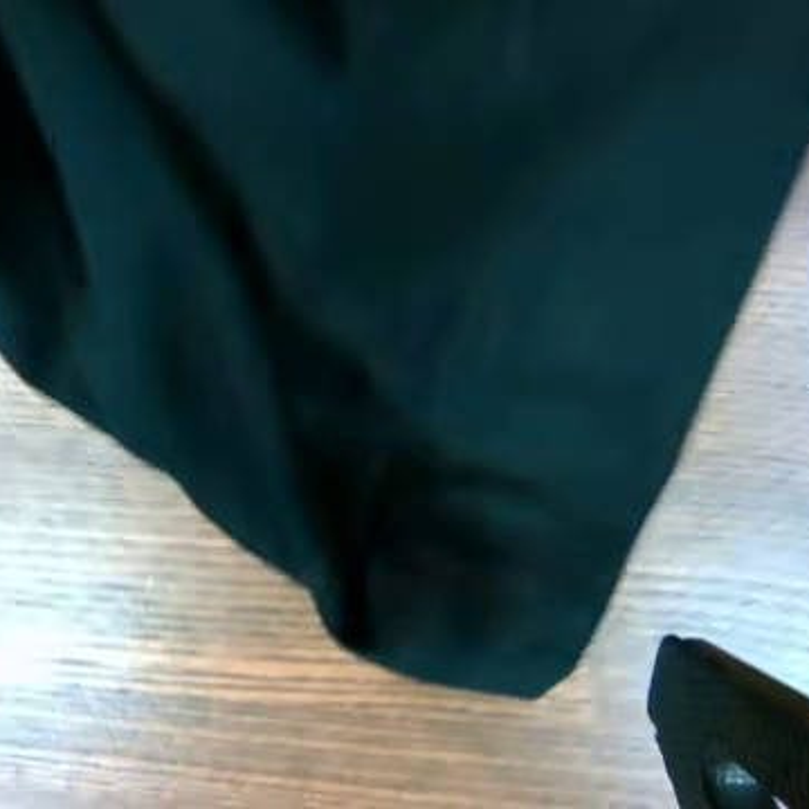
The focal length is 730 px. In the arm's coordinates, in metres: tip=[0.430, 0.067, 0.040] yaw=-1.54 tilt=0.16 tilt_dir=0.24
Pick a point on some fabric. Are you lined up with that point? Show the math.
Fabric: pixel (347, 234)
Going straight down, the gripper lands at: (340, 518)
Error right in the picture: about 0.001 m
Error up in the picture: about 0.053 m
Picture right, in the arm's axes = (cos(yaw), sin(yaw)) = (cos(-1.54), sin(-1.54)) = (0.031, -1.000)
Picture up, in the arm's axes = (-sin(yaw), cos(yaw)) = (1.000, 0.031)
Move = error right * picture right + error up * picture up = 0.001 * (0.031, -1.000) + 0.053 * (1.000, 0.031) = (0.053, 0.001) m
Target = tip + move = (0.430, 0.067) + (0.053, 0.001) = (0.483, 0.068) m
Distance to move = sqrt(0.053^2 + 0.001^2) = 0.053 m
Lined up (within 0.02 m)? 0.053 >= 0.02, so no
